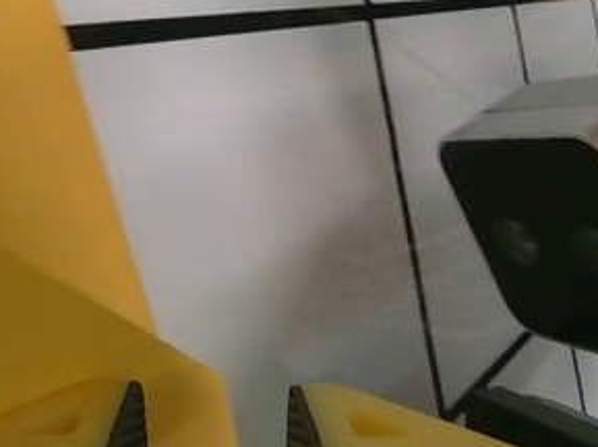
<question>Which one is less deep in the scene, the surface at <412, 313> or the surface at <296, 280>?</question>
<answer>The surface at <296, 280> is nearer the lens.</answer>
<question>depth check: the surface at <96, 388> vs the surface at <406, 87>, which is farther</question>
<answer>The farther one is the surface at <406, 87>.</answer>
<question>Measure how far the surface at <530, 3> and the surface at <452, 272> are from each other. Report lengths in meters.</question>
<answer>Around 0.121 m, point to point.</answer>
